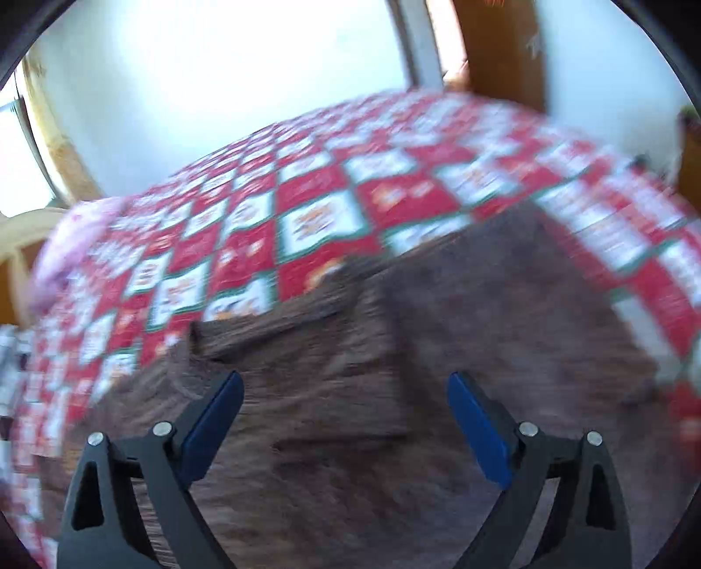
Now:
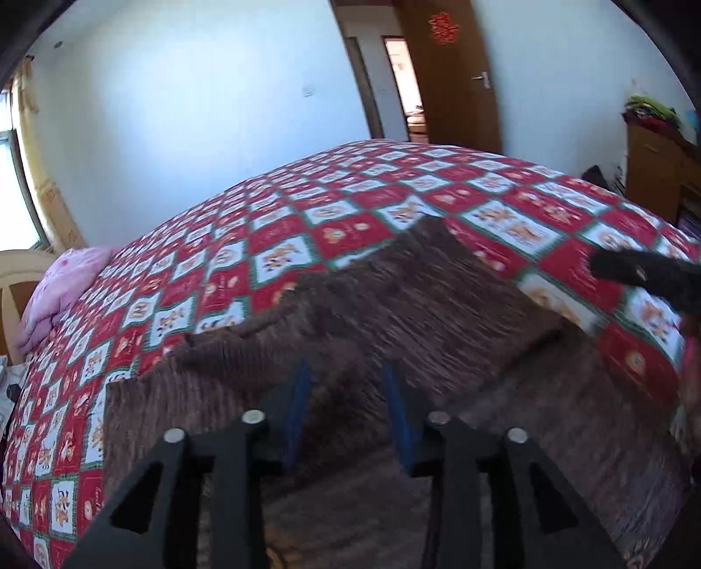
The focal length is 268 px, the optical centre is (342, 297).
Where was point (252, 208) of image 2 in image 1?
[281, 154]
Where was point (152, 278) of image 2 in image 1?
[164, 233]
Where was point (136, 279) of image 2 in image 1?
[147, 234]
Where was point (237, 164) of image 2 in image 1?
[265, 108]
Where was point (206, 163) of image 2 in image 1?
[231, 106]
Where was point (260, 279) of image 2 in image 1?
[288, 249]
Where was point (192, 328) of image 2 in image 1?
[203, 308]
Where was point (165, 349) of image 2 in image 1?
[170, 337]
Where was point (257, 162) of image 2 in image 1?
[287, 105]
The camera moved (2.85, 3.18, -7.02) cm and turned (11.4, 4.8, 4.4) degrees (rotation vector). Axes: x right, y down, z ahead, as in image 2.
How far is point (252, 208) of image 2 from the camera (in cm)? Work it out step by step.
Same point in image 1: (281, 154)
Lens distortion: too large to triangulate
Estimated depth ≈ 63.0 cm
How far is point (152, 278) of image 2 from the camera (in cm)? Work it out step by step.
Same point in image 1: (164, 233)
Lens distortion: too large to triangulate
Estimated depth ≈ 48.3 cm
